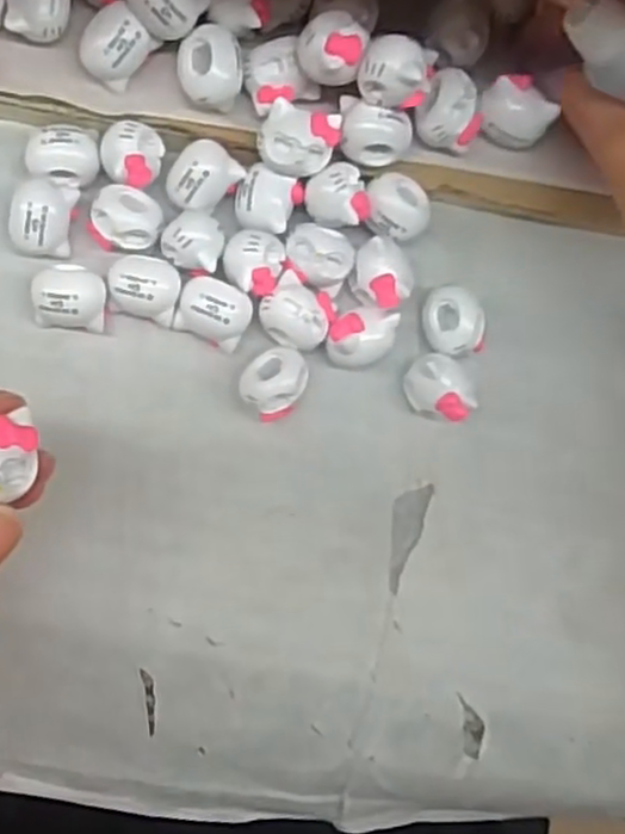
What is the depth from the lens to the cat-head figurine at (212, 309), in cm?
29.7
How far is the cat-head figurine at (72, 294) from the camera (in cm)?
29.3
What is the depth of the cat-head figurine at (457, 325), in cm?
30.5
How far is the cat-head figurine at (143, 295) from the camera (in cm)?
29.5
